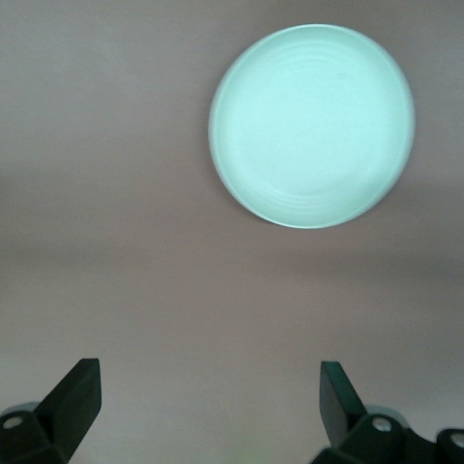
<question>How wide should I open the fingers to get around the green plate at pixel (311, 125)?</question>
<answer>The green plate at pixel (311, 125): about 241 mm.</answer>
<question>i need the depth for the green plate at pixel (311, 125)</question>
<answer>440 mm, roughly.</answer>
